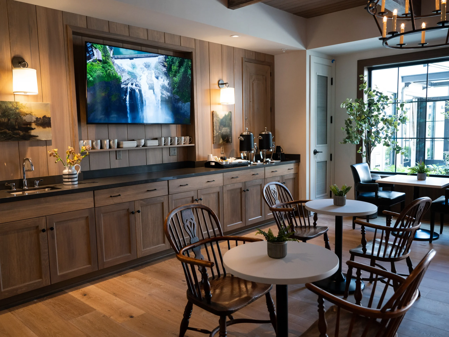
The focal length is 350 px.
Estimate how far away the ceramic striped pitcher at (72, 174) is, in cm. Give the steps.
Opposite edges: (75, 164), (75, 184)
Physical size: about 19.0 cm
Size in pixels = 184 - 164 = 20 px
Depth = focal length * physical size / size in pixels = 350 * 19.0 / 20 = 332.5 cm
